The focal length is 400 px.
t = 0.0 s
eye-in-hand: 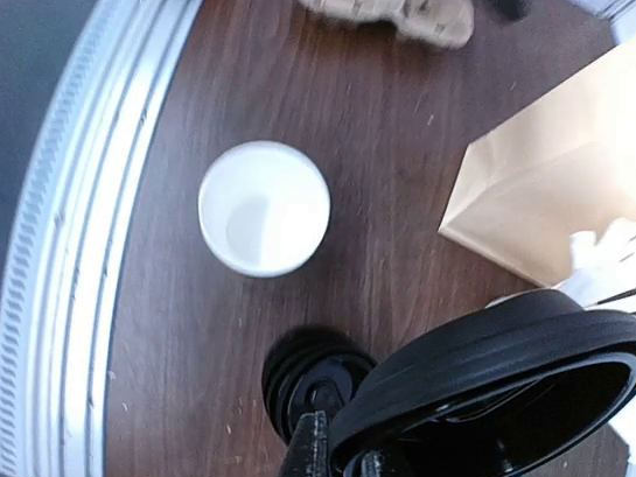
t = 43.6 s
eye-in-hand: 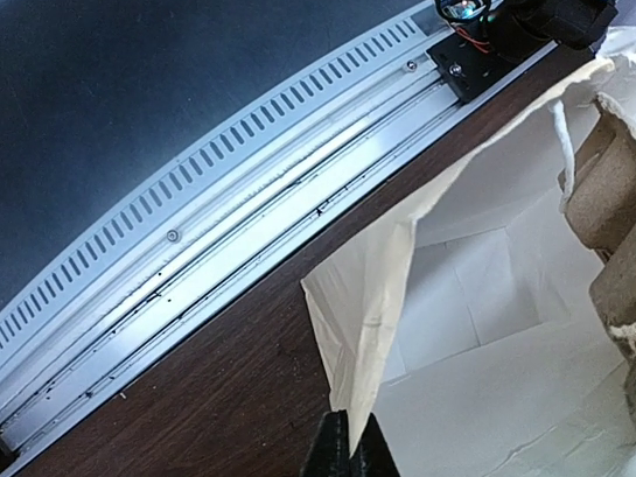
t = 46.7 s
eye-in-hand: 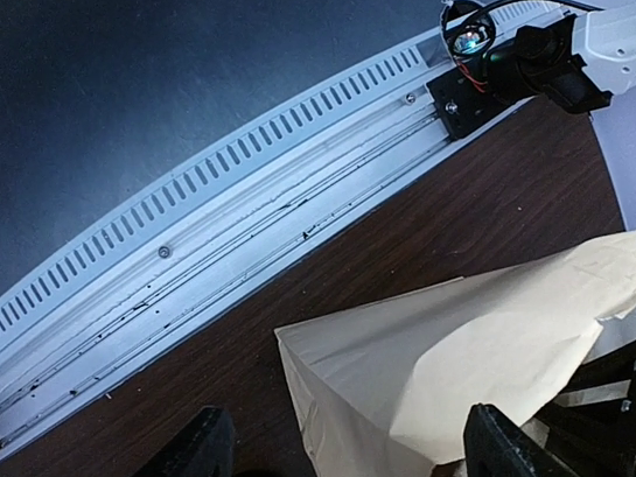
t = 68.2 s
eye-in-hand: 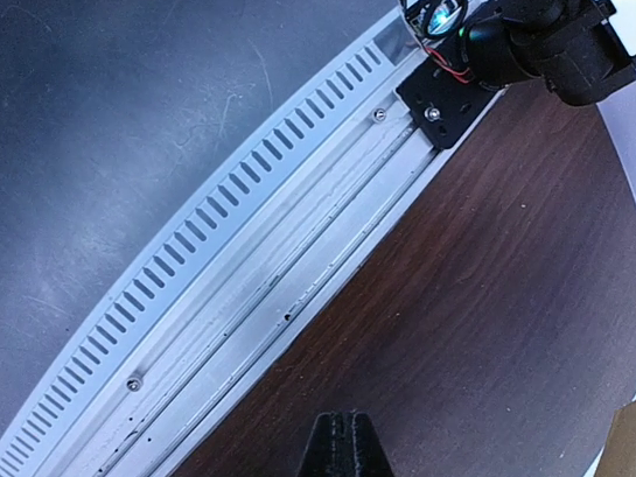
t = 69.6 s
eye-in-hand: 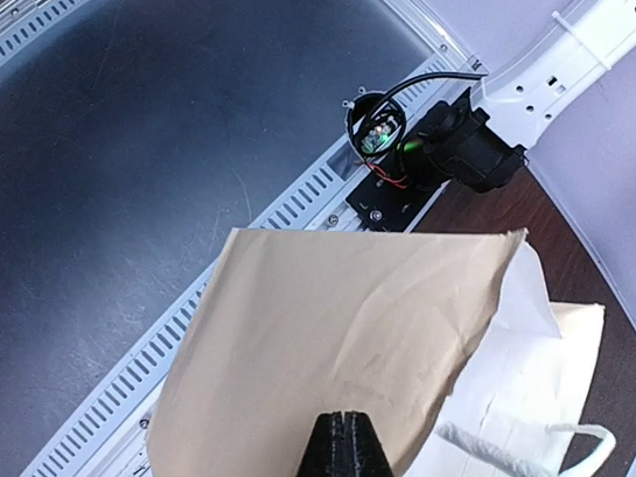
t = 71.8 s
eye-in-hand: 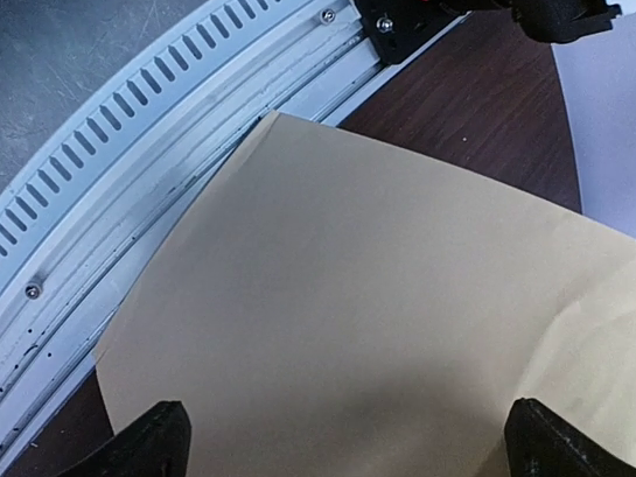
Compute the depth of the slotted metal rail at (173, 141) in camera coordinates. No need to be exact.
9 inches
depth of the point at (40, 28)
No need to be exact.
7 inches
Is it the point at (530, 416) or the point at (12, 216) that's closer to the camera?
the point at (530, 416)
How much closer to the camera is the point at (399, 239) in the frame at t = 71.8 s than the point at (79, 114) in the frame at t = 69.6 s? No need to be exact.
8 inches
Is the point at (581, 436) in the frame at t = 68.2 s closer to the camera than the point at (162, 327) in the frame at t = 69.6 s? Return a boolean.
false
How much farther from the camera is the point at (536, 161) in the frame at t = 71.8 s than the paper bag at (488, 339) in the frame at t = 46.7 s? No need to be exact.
11 inches
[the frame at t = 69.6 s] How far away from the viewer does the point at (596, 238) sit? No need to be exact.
22 inches
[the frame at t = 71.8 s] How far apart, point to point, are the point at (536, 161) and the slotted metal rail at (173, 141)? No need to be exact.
17 inches
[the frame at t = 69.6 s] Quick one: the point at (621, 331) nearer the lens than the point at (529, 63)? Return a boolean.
false
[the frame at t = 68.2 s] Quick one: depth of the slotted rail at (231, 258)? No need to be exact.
11 inches
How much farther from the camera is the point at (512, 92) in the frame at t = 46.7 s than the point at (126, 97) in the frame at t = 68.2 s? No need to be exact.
5 inches
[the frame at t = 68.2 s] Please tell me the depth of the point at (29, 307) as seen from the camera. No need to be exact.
9 inches
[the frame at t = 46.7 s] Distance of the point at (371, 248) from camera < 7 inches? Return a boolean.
false
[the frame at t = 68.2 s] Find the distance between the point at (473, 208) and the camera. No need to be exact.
13 inches
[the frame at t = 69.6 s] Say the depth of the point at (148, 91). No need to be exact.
14 inches
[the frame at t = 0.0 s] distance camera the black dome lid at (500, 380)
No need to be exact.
2 inches
